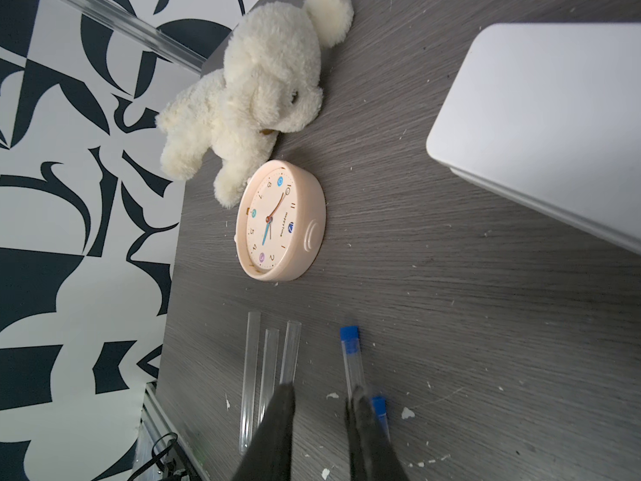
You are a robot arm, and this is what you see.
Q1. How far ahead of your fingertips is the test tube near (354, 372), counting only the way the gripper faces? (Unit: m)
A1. 0.102 m

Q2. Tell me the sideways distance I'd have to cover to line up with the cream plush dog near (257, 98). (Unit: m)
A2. left by 0.070 m

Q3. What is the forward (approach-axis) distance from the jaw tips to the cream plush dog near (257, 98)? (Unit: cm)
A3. 22.6 cm

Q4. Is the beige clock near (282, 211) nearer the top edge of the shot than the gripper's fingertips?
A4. yes

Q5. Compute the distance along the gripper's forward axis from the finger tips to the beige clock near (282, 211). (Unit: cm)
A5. 21.1 cm

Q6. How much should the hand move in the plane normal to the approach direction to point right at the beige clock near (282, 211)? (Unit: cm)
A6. left by 5.1 cm, down by 2.5 cm

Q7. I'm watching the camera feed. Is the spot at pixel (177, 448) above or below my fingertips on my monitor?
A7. below

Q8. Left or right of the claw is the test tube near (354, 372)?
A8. right

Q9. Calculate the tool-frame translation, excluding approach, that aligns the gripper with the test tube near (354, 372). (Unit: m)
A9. right by 0.018 m, down by 0.112 m

